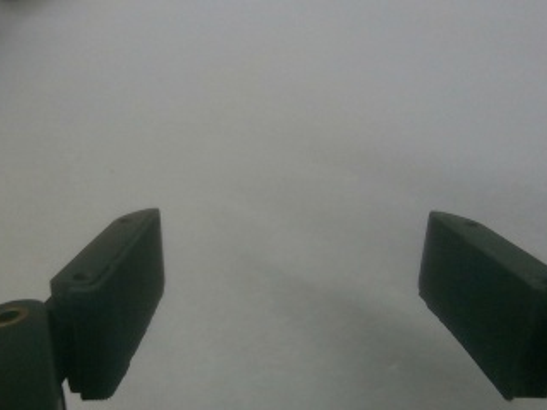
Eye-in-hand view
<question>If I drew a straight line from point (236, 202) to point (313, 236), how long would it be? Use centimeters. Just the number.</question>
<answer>3.8</answer>
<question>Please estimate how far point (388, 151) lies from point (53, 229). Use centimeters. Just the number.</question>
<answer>16.1</answer>
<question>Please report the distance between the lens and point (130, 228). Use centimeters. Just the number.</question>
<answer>8.3</answer>
